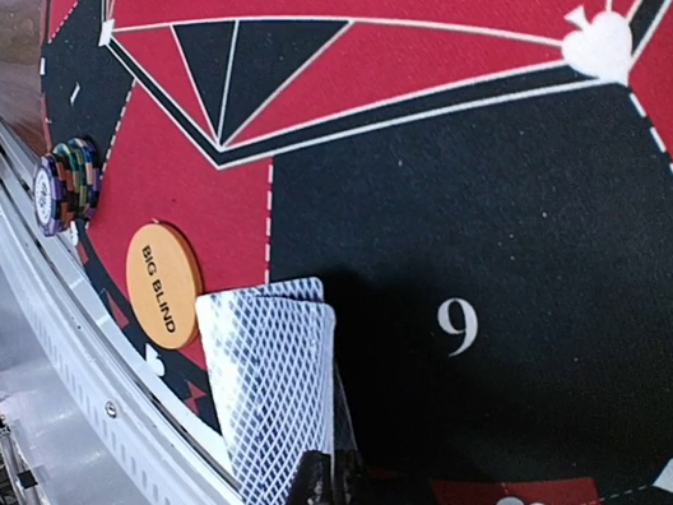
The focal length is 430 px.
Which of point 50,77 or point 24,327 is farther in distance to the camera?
point 24,327

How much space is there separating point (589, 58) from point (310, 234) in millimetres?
79

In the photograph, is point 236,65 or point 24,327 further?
point 24,327

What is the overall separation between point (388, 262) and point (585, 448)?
0.210ft

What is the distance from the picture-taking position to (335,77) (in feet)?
0.337

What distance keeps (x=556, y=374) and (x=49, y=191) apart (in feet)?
0.684

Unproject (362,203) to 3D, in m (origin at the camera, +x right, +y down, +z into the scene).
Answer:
(0.006, -0.012, 0.104)

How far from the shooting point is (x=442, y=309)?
3.76 inches

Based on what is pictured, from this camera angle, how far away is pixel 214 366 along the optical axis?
0.136 meters

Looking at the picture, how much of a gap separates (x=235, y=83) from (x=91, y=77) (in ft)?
0.376

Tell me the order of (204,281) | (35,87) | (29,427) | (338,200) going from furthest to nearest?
(29,427) > (35,87) > (204,281) > (338,200)

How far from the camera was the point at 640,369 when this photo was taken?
71 mm

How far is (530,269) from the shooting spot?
0.083 meters

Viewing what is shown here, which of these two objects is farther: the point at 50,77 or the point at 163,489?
the point at 50,77

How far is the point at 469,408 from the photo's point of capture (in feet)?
0.310

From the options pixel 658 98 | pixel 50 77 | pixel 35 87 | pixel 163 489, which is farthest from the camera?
pixel 35 87

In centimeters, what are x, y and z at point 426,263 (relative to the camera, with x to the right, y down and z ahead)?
(2.0, 0.2, 9.6)

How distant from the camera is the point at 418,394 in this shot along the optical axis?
0.102 meters

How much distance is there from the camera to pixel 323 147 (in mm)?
108

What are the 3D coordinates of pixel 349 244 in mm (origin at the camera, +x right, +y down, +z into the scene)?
(3, -2, 107)

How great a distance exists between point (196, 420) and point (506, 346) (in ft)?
0.408

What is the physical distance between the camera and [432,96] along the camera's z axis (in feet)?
0.293

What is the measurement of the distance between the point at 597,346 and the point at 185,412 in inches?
5.92
